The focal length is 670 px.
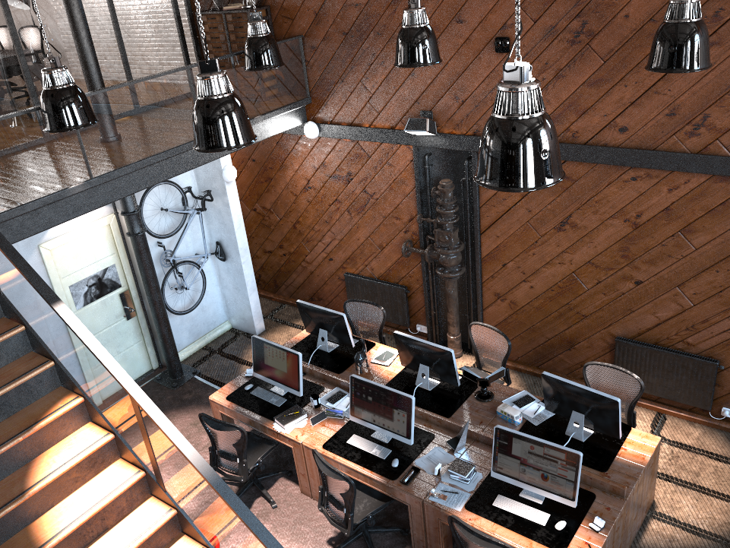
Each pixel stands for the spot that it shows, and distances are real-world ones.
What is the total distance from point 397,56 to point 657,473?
4.69 meters

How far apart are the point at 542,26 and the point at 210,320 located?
5.89 m

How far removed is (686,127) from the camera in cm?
600

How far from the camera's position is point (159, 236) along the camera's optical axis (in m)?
8.37

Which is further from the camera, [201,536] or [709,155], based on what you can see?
[709,155]

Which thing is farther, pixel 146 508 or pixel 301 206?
pixel 301 206

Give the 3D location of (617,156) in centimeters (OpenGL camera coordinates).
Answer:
(241, 112, -642)

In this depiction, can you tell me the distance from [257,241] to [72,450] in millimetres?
5893

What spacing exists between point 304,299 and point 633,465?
5623 millimetres

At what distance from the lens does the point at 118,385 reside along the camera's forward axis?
4.38 meters

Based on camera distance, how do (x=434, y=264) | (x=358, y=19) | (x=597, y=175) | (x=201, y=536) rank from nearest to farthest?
(x=201, y=536) → (x=597, y=175) → (x=358, y=19) → (x=434, y=264)

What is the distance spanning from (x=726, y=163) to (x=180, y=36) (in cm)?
673

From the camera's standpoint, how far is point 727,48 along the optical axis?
5553mm

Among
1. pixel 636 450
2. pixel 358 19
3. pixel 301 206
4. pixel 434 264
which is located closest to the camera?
pixel 636 450

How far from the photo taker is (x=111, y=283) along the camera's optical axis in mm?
8355

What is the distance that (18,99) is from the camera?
7379 mm

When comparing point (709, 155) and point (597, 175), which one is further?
point (597, 175)

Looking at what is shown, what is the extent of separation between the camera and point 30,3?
7287 mm

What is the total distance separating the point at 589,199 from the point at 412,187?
83.9 inches

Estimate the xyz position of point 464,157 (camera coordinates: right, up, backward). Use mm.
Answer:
(1141, 1333, -7717)

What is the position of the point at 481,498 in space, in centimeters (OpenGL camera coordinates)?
(95, -184, -554)

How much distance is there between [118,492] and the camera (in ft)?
14.9

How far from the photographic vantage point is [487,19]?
262 inches
